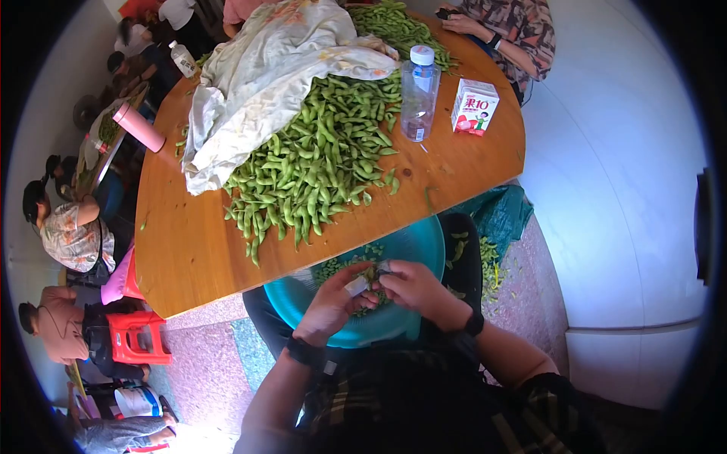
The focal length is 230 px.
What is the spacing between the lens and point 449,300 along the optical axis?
11.88 inches

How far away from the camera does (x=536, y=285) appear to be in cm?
104.2

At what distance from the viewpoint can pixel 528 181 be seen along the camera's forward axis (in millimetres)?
1087

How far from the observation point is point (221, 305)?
3.647 ft

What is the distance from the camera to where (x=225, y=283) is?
1.168 feet

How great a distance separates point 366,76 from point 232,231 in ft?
1.24

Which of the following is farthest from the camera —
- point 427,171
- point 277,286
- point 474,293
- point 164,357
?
point 164,357

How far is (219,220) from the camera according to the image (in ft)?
1.30

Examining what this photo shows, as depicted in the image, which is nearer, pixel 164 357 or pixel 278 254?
pixel 278 254

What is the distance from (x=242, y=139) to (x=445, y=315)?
45.7 cm

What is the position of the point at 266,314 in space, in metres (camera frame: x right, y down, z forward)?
(-0.218, 0.207, 0.490)

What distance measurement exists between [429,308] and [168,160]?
761mm

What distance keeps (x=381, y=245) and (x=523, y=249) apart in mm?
1004

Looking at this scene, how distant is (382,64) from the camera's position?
35.0cm

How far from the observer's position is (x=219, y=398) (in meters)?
0.90

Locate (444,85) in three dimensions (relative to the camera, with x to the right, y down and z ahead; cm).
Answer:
(19.7, -32.6, 44.2)

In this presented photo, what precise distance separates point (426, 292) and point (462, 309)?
60 millimetres

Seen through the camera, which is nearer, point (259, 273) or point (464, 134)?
point (259, 273)

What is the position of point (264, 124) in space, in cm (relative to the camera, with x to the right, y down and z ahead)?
(-16.9, -18.3, 36.2)

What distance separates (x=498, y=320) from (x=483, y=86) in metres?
1.14

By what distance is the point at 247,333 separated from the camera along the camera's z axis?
1046 millimetres

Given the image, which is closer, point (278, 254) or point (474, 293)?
point (278, 254)

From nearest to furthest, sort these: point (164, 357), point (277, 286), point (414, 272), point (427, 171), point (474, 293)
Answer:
point (414, 272) < point (427, 171) < point (474, 293) < point (277, 286) < point (164, 357)
